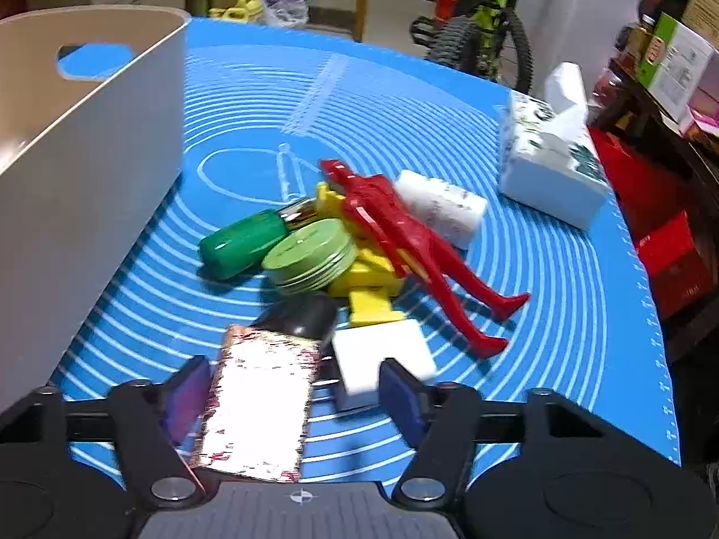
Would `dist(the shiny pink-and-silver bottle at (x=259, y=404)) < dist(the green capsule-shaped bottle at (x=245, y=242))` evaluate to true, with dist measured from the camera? yes
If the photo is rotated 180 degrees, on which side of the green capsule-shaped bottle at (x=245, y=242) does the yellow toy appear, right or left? left
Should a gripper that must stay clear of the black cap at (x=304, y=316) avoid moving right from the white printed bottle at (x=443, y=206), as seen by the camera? no
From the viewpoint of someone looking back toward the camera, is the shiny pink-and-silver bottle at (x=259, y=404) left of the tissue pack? no
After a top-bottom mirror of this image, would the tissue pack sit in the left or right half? right
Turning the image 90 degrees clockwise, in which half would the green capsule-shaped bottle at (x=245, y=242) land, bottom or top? top
